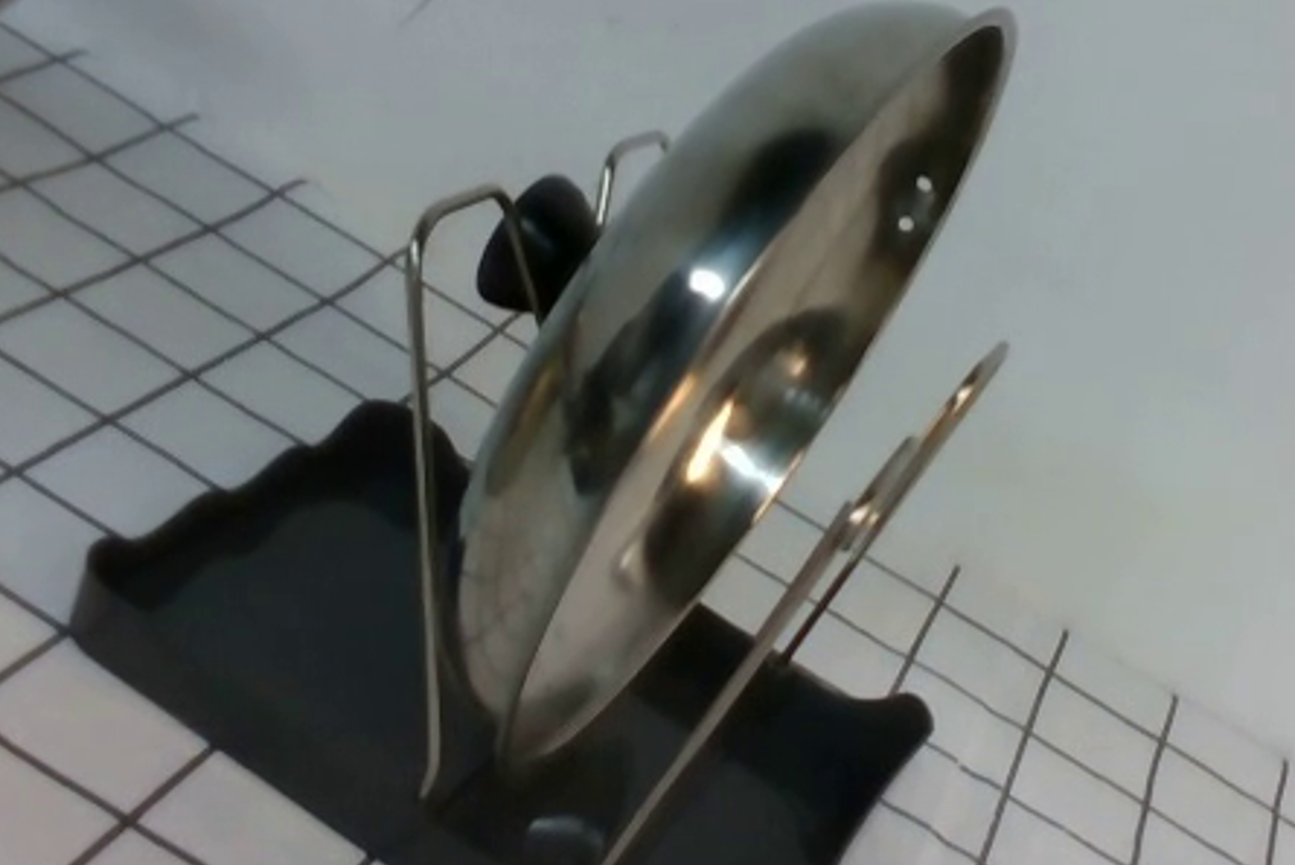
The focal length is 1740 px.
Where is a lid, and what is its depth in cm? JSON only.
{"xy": [726, 310], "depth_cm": 34.2}
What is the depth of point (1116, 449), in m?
0.654
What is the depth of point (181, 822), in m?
0.422
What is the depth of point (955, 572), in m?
0.683
